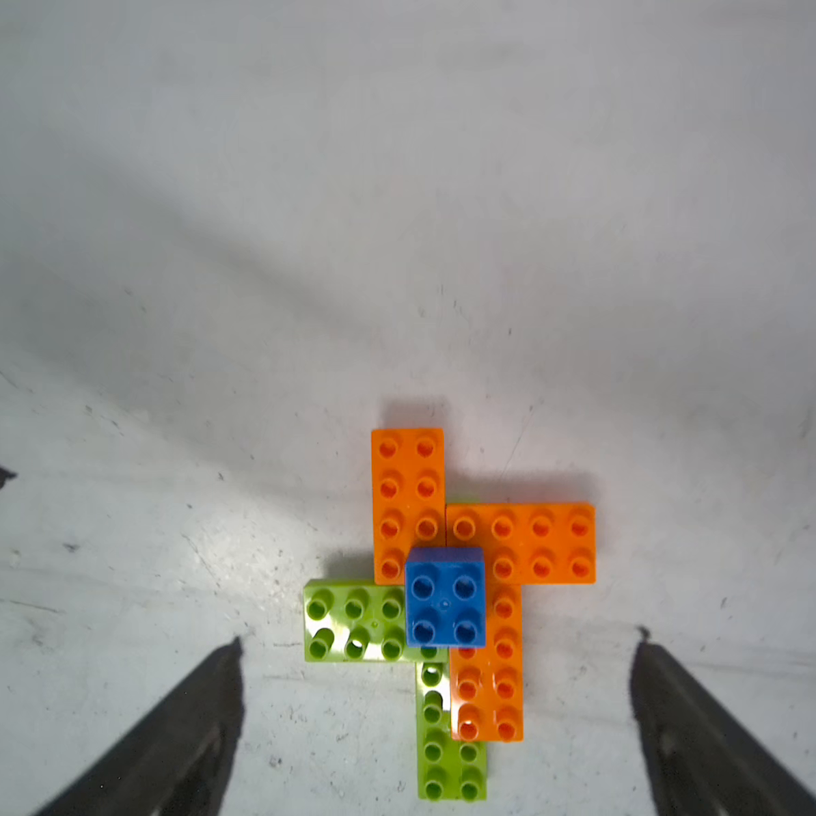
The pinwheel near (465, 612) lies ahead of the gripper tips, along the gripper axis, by 6.2 centimetres.
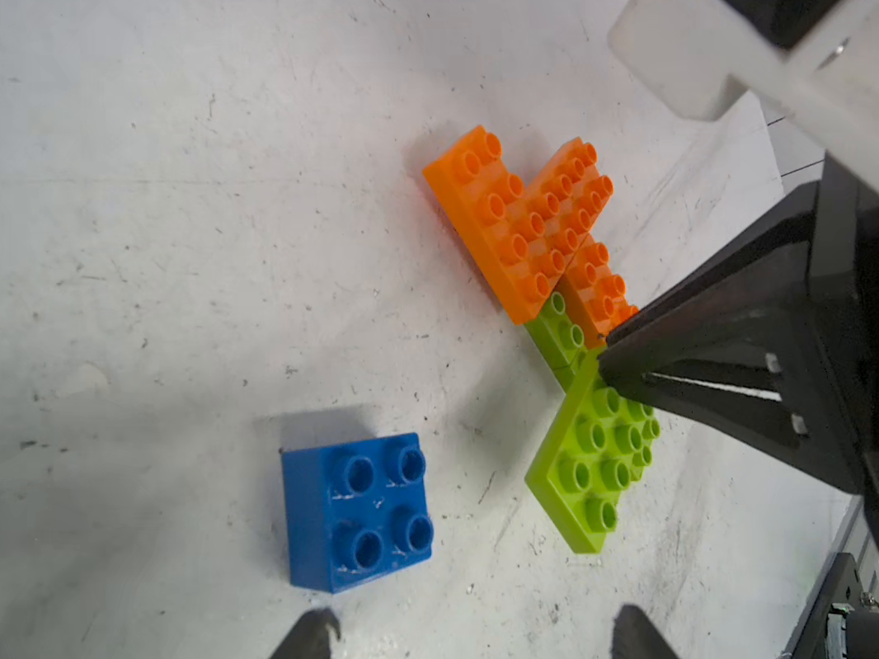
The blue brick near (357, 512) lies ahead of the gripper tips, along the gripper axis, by 3.8 centimetres.
